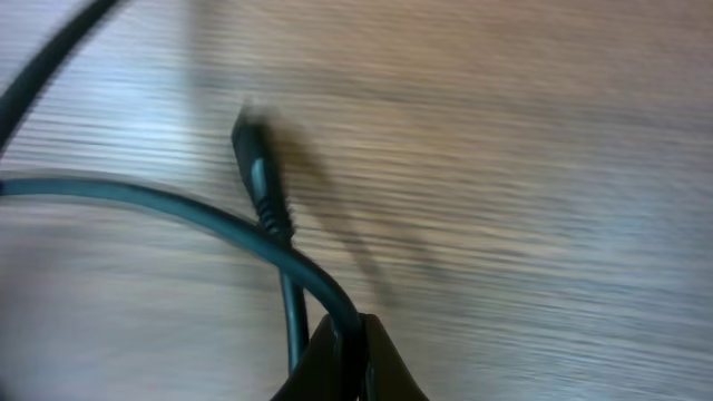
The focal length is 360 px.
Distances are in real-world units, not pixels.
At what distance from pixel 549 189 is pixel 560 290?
0.04 m

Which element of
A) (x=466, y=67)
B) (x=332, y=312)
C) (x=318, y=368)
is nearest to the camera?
(x=318, y=368)

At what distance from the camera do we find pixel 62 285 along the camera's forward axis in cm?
12.8

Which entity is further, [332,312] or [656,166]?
[656,166]

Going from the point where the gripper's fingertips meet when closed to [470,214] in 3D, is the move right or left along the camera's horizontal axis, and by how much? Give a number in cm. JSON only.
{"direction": "right", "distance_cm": 3.9}

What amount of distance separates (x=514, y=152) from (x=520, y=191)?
1.3 cm

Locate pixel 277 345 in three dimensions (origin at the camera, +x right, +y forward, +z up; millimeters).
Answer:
(-27, 127, -52)

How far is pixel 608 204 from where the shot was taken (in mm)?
118

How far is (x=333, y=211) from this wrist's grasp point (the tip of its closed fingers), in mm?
42

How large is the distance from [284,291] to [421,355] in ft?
0.17

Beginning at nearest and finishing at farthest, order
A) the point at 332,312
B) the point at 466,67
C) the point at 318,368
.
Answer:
the point at 318,368, the point at 332,312, the point at 466,67

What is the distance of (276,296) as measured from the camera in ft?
0.41

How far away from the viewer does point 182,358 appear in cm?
12.9

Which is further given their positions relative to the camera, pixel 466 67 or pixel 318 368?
pixel 466 67

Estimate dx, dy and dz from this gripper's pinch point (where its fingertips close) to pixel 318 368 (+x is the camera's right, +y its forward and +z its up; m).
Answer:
(-0.006, -0.030, 0.005)

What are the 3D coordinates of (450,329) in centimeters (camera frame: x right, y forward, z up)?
(3.4, 12.4, -4.5)

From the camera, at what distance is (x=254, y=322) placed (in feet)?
0.42

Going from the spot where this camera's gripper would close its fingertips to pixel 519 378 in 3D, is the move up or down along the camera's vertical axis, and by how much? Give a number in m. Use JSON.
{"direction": "down", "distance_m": 0.028}

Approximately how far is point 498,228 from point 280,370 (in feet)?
0.30

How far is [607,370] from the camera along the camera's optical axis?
12.4cm

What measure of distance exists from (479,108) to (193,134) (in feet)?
0.31

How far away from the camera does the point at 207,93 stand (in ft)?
0.39

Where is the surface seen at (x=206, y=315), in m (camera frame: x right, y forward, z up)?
(-0.052, 0.127, -0.041)

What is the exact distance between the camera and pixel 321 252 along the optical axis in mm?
124

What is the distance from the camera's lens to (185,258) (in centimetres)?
12.6

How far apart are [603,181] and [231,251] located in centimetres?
12.7
